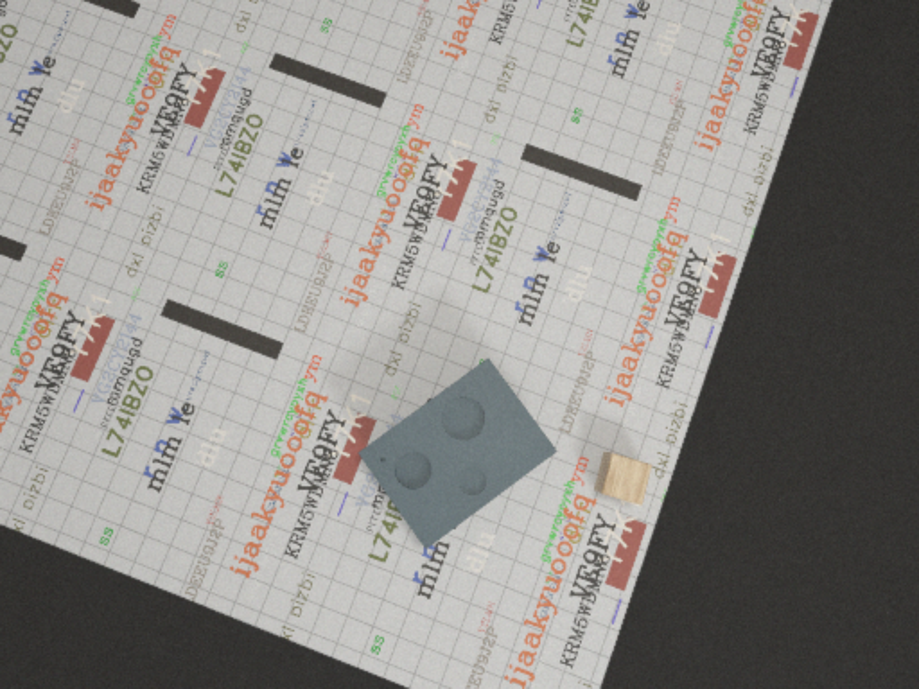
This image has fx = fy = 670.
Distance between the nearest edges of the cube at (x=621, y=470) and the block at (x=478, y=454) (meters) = 0.055
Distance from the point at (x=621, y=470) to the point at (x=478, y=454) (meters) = 0.142
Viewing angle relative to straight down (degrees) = 7
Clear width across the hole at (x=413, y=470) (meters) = 0.034
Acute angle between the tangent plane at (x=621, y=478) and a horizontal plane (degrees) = 0
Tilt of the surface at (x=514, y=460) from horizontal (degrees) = 0
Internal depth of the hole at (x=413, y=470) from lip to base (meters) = 0.007
